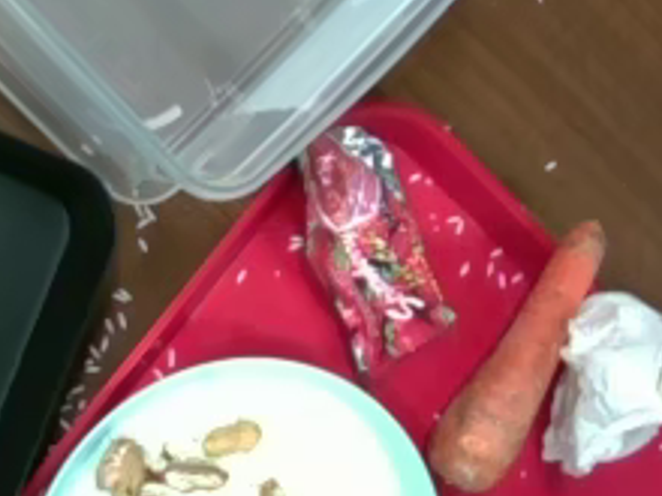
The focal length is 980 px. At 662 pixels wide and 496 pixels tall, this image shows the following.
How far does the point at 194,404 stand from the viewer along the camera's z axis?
39.5 cm

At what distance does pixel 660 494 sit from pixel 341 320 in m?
0.197

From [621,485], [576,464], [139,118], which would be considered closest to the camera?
[139,118]

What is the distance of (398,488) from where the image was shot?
42.8cm

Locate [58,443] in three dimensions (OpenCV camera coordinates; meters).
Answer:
(-0.110, 0.079, 0.380)

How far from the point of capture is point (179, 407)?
0.393 m

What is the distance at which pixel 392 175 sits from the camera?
432 millimetres

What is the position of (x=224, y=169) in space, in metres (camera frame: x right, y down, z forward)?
(-0.036, -0.026, 0.325)

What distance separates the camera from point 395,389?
0.444 metres

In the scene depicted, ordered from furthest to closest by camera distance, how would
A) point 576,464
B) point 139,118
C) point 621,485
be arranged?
1. point 621,485
2. point 576,464
3. point 139,118

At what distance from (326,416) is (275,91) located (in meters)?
0.140

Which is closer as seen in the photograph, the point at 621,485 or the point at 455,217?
the point at 455,217

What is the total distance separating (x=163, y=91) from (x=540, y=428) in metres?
0.234

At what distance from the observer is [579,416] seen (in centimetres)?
44.7

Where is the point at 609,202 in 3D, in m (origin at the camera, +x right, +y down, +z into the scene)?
(0.130, -0.021, 0.498)

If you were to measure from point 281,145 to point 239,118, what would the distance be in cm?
5.5

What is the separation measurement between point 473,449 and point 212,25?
20.9cm

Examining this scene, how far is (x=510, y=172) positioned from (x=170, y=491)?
0.214m

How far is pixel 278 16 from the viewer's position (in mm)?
419

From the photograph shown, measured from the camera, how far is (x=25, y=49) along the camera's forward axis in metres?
0.369

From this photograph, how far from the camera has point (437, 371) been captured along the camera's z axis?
45.3 centimetres

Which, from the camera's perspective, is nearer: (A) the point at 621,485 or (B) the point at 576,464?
(B) the point at 576,464

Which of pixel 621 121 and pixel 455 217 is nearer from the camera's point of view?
pixel 455 217
